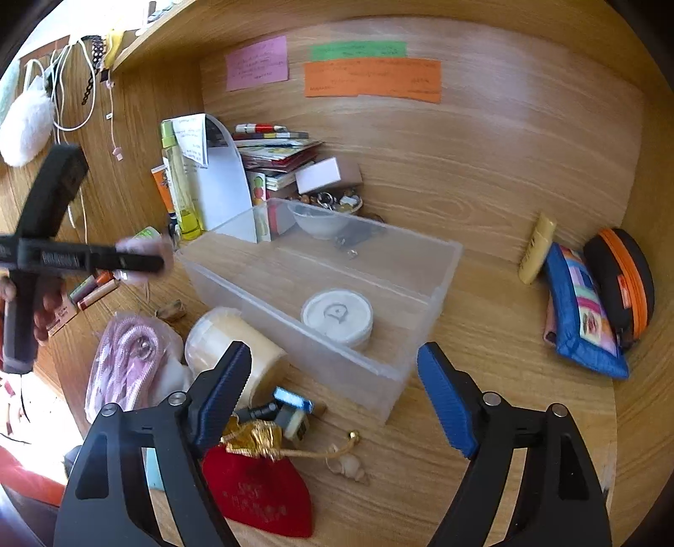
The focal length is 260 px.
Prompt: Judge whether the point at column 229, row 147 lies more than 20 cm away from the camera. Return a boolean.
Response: True

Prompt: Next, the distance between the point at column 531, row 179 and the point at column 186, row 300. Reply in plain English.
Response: I'd say 48.8 cm.

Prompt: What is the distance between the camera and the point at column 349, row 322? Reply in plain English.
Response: It's about 22.4 cm away.

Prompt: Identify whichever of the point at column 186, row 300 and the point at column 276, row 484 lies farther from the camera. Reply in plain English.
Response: the point at column 186, row 300

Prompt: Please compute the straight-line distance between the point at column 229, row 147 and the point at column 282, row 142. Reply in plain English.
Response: Close to 7.8 cm.

